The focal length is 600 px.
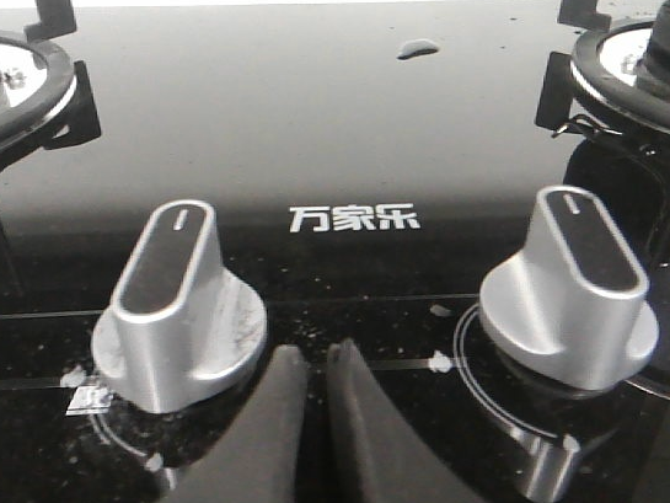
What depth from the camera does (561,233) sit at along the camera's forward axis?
0.145 m

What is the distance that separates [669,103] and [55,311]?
0.277m

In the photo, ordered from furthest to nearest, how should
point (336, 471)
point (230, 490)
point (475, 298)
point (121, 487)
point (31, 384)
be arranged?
point (475, 298) → point (31, 384) → point (121, 487) → point (336, 471) → point (230, 490)

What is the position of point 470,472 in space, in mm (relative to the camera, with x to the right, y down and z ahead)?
(31, 51, 145)

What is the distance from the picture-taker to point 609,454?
14.8cm

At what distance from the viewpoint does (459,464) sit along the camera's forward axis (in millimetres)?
146

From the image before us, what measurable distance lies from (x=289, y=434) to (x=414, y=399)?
0.279 feet

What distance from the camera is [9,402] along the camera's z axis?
0.162m

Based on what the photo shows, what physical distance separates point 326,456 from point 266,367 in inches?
2.40

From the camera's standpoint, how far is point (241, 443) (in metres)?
0.079

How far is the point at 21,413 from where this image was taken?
0.521 feet

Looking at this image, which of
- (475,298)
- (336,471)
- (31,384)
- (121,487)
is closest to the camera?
(336,471)

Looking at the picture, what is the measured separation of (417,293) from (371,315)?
18 millimetres

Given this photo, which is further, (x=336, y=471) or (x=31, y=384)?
(x=31, y=384)

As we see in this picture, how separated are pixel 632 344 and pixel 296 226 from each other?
0.120 metres

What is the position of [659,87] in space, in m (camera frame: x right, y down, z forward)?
(0.160, -0.081, 0.303)

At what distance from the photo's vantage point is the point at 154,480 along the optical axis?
143 mm

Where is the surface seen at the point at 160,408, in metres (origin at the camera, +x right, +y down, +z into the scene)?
(-0.041, 0.037, 0.144)

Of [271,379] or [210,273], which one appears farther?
[210,273]

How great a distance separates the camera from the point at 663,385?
16.4cm

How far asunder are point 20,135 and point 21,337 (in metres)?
0.132

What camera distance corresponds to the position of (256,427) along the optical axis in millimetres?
83
